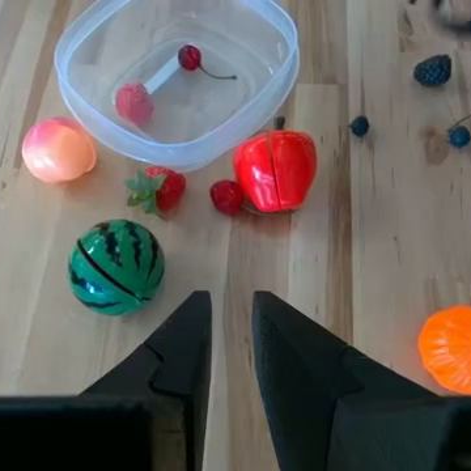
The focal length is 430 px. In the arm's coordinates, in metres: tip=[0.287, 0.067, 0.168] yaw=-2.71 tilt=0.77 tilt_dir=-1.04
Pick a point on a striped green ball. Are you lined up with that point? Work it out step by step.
Striped green ball: at (117, 261)
Where the gripper would land, going straight down: (244, 381)
Error right in the image ≈ -0.072 m
Error up in the image ≈ 0.063 m
Image right, in the arm's axes = (cos(yaw), sin(yaw)) = (cos(-2.71), sin(-2.71)) = (-0.908, -0.418)
Image up, in the arm's axes = (-sin(yaw), cos(yaw)) = (0.418, -0.908)
Move = error right × image right + error up × image up = -0.072 × (-0.908, -0.418) + 0.063 × (0.418, -0.908) = (0.092, -0.027) m
Goal = tip + move = (0.287, 0.067) + (0.092, -0.027) = (0.379, 0.040) m
Distance to move = √(0.092² + (-0.027)²) = 0.096 m
Lined up (within 0.02 m)? 0.096 ≥ 0.02, so no
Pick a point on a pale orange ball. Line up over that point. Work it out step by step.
Pale orange ball: at (59, 149)
Where the gripper would land, going straight down: (244, 381)
Error right in the image ≈ -0.129 m
Error up in the image ≈ 0.158 m
Image right, in the arm's axes = (cos(yaw), sin(yaw)) = (cos(-2.71), sin(-2.71)) = (-0.908, -0.418)
Image up, in the arm's axes = (-sin(yaw), cos(yaw)) = (0.418, -0.908)
Move = error right × image right + error up × image up = -0.129 × (-0.908, -0.418) + 0.158 × (0.418, -0.908) = (0.183, -0.090) m
Goal = tip + move = (0.287, 0.067) + (0.183, -0.090) = (0.470, -0.023) m
Distance to move = √(0.183² + (-0.090)²) = 0.204 m
Already lined up (within 0.02 m)? 0.204 ≥ 0.02, so no
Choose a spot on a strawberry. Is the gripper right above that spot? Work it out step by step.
Strawberry: at (158, 187)
Where the gripper would land, going straight down: (244, 381)
Error right in the image ≈ -0.056 m
Error up in the image ≈ 0.130 m
Image right, in the arm's axes = (cos(yaw), sin(yaw)) = (cos(-2.71), sin(-2.71)) = (-0.908, -0.418)
Image up, in the arm's axes = (-sin(yaw), cos(yaw)) = (0.418, -0.908)
Move = error right × image right + error up × image up = -0.056 × (-0.908, -0.418) + 0.130 × (0.418, -0.908) = (0.105, -0.095) m
Goal = tip + move = (0.287, 0.067) + (0.105, -0.095) = (0.392, -0.028) m
Distance to move = √(0.105² + (-0.095)²) = 0.142 m
Lined up (within 0.02 m)? 0.142 ≥ 0.02, so no
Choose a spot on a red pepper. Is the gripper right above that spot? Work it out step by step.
Red pepper: at (274, 162)
Where the gripper would land, going straight down: (244, 381)
Error right in the image ≈ 0.025 m
Error up in the image ≈ 0.134 m
Image right, in the arm's axes = (cos(yaw), sin(yaw)) = (cos(-2.71), sin(-2.71)) = (-0.908, -0.418)
Image up, in the arm's axes = (-sin(yaw), cos(yaw)) = (0.418, -0.908)
Move = error right × image right + error up × image up = 0.025 × (-0.908, -0.418) + 0.134 × (0.418, -0.908) = (0.033, -0.132) m
Goal = tip + move = (0.287, 0.067) + (0.033, -0.132) = (0.320, -0.065) m
Distance to move = √(0.033² + (-0.132)²) = 0.136 m
Lined up (within 0.02 m)? 0.136 ≥ 0.02, so no
